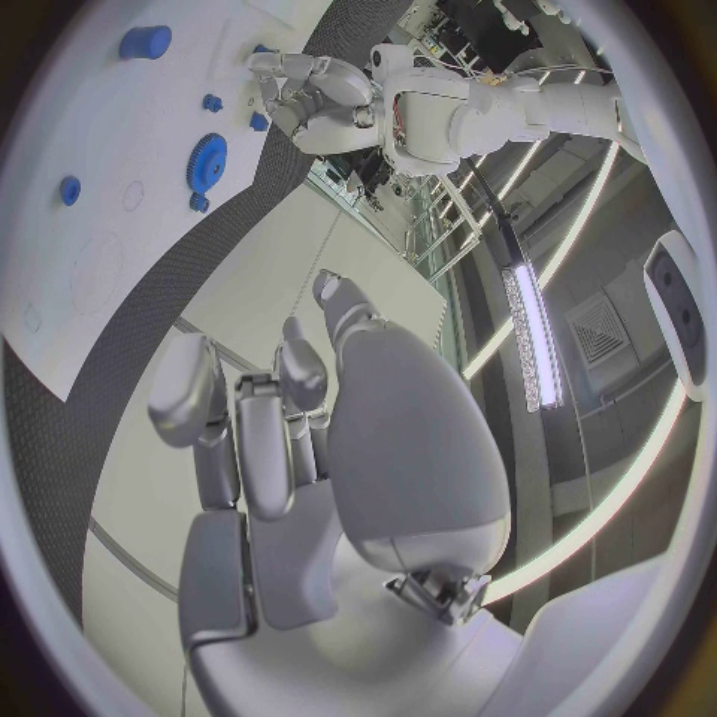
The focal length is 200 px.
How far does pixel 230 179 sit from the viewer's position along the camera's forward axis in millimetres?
242

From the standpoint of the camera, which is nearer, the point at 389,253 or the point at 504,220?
the point at 504,220

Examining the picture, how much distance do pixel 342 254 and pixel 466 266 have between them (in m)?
2.51

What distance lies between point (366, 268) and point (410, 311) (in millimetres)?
382

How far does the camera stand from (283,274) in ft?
3.80

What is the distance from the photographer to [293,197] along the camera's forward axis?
1129 mm

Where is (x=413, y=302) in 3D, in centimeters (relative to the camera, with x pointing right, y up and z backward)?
(42.7, 31.7, -135.3)

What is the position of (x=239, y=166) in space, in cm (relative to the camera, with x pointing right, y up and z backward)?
(-17.9, 24.9, -24.1)

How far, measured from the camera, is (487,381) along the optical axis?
2.32 metres

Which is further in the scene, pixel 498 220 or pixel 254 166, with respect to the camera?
pixel 498 220

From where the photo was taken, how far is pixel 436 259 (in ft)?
11.28

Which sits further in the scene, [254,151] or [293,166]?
[293,166]

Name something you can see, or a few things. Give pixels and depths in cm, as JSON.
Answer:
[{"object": "ceiling light strip", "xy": [534, 330], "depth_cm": 46.4}]

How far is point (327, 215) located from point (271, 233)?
38.4 cm

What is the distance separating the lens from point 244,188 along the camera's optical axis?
0.30 m

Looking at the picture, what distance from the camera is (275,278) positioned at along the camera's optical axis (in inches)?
44.55

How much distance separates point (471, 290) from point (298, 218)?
8.652 feet

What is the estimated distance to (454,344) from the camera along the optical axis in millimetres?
2542
